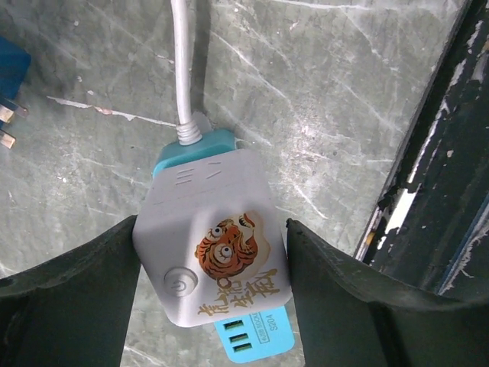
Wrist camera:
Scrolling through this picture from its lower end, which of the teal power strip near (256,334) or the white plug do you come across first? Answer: the teal power strip
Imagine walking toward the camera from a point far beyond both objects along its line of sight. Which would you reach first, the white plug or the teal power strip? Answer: the teal power strip
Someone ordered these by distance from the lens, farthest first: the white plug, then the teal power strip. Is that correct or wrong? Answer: wrong
